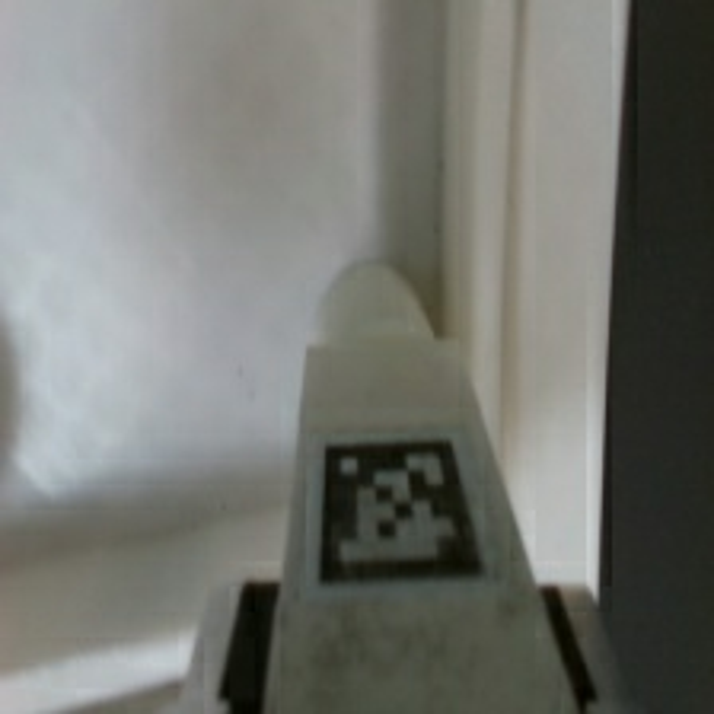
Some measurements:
Of the pair point (607, 460) and point (176, 521), the one farther out is point (607, 460).
The camera sees point (189, 49) at a depth of 11 cm.
Point (78, 533) has a depth from the camera of 12 cm.
Looking through the camera, point (266, 492) is about 13 cm away.
From the viewpoint of this photo, point (138, 278) is 12 cm away.
The depth of point (237, 304) is 12 cm.
Point (607, 460) and point (138, 278) sit about 13 cm from each other.
